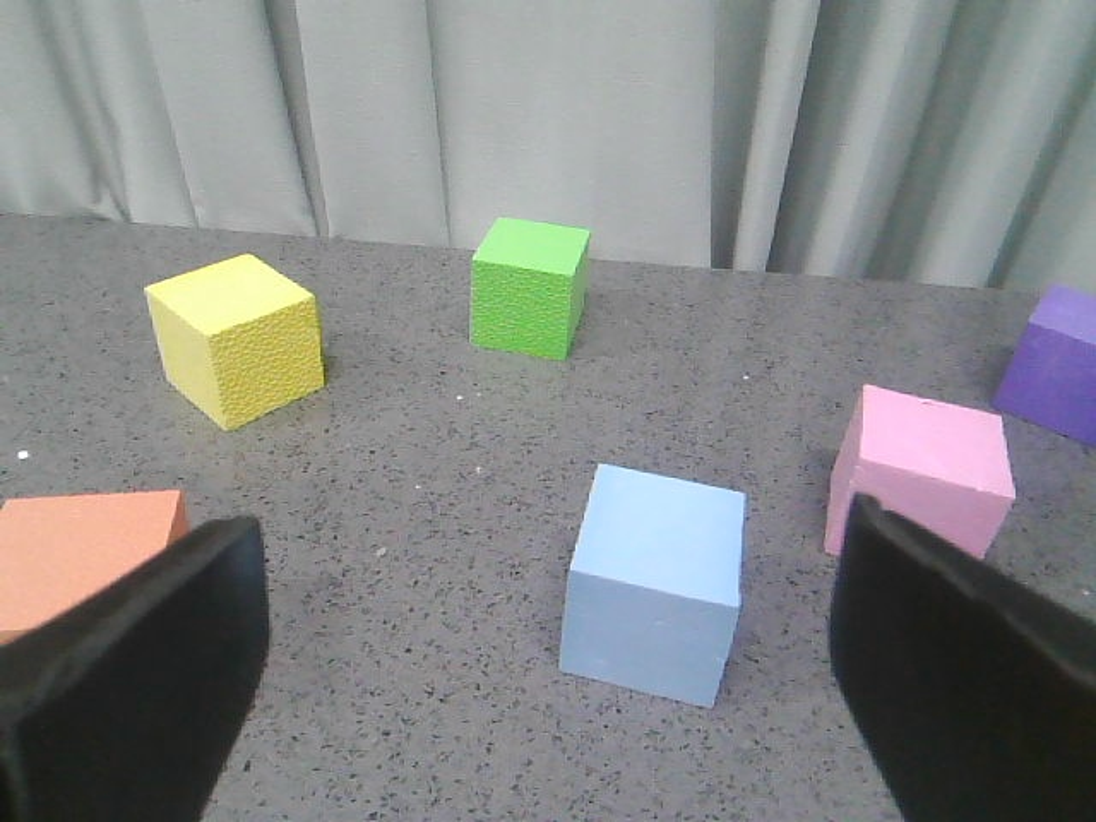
- What's the minimum gripper opening that fits around the yellow cube seen at (237, 326)?
A. 9.0 centimeters
B. 4.2 centimeters
- A
- For the purple cube seen at (1048, 386) and the pink cube seen at (930, 458), whose distance to the camera is larger?
A. the purple cube
B. the pink cube
- A
- Please determine how far apart the yellow cube seen at (237, 326) and the green cube seen at (526, 264) are.
A. 3.8 centimeters
B. 7.9 centimeters
C. 1.9 centimeters
D. 16.1 centimeters
- D
- If I'm looking through this camera, how far away is the green cube seen at (526, 264)?
A. 27.9 centimeters
B. 16.1 centimeters
C. 48.4 centimeters
D. 9.3 centimeters
- C
